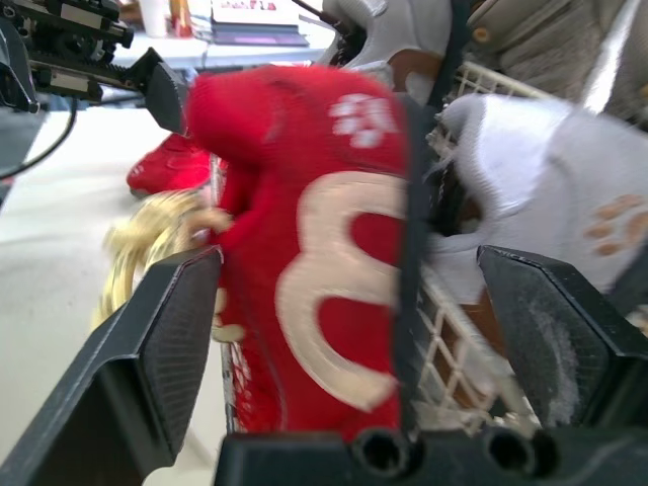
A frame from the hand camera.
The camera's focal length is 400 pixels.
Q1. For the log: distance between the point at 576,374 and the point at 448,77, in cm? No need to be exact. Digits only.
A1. 17

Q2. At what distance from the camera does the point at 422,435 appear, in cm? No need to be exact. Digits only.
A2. 5

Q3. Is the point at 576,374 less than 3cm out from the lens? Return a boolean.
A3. false

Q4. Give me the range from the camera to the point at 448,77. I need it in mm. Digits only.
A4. 203

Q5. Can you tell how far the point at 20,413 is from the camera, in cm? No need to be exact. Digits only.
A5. 22

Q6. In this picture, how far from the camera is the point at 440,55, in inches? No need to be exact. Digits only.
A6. 8

